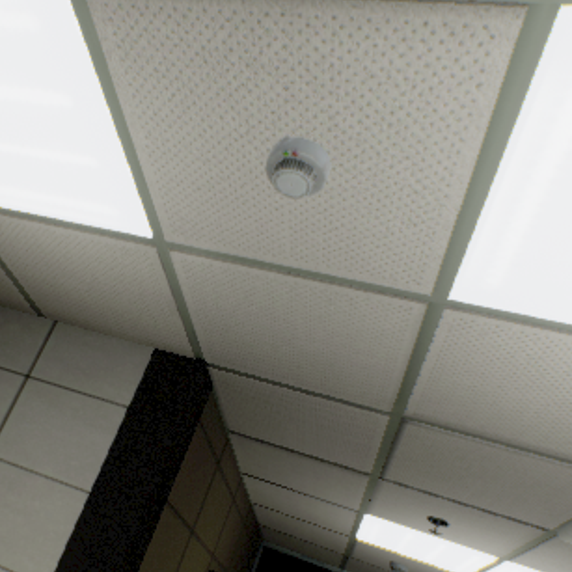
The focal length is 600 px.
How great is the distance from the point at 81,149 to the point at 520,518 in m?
3.11

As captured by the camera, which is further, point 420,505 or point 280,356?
point 420,505

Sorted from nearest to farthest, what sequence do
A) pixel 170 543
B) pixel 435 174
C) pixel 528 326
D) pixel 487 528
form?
pixel 435 174 < pixel 528 326 < pixel 170 543 < pixel 487 528

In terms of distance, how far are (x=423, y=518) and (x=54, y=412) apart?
8.70 feet

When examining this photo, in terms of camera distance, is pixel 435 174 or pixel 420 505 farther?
pixel 420 505

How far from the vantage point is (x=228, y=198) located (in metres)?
1.96

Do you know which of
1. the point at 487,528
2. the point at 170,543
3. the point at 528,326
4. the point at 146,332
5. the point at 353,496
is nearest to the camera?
the point at 528,326

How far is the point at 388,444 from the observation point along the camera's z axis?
3277 millimetres

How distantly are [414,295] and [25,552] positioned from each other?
2.11 meters

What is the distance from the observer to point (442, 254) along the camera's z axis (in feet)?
6.24

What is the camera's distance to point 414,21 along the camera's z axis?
53.8 inches

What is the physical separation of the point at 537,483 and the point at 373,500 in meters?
1.37

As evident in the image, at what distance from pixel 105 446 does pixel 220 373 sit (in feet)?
2.37

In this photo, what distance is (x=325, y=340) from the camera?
2519 millimetres

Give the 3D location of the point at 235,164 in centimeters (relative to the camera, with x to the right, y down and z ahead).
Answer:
(-16, -34, 183)

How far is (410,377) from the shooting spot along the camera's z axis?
259 centimetres

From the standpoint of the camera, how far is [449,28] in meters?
1.36

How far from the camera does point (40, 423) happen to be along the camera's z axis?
115 inches

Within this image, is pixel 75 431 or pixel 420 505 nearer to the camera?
pixel 75 431

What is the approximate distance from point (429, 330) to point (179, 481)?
1713 millimetres

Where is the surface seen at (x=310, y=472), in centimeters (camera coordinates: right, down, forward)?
(16, 131, 412)

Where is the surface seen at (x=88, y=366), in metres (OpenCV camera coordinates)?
(-1.08, 0.44, 3.12)

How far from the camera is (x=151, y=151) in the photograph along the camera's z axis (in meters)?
1.88
